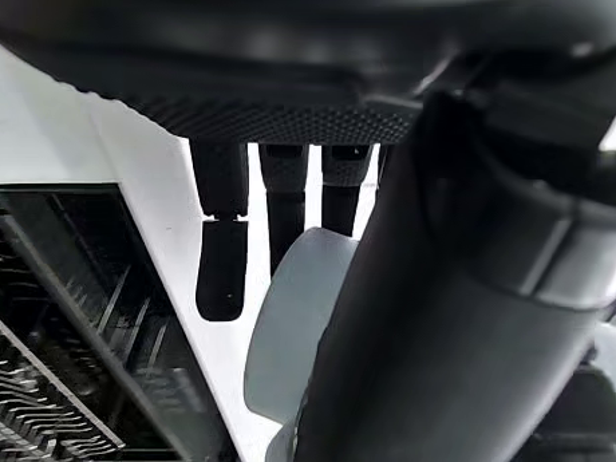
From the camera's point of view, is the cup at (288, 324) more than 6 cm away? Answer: yes
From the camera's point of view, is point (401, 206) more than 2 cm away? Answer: yes
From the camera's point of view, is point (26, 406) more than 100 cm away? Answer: no
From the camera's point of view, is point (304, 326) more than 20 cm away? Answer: no
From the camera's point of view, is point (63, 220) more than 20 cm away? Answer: yes
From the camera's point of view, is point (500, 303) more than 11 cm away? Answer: no
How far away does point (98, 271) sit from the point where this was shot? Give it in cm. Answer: 32.6 cm or so.
